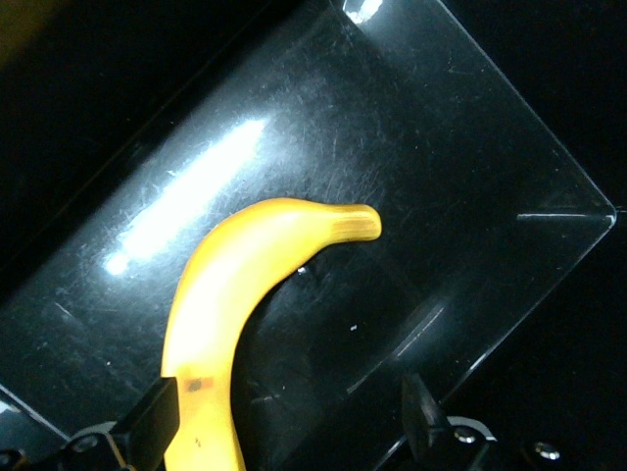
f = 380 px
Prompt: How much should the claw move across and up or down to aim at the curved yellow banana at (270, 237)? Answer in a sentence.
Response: You point straight at the curved yellow banana after moving 1.0 cm to the left and 6.3 cm up.

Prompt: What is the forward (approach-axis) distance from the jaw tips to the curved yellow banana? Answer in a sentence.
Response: For the fingertips to be even with the curved yellow banana, the arm must advance 0.8 cm.

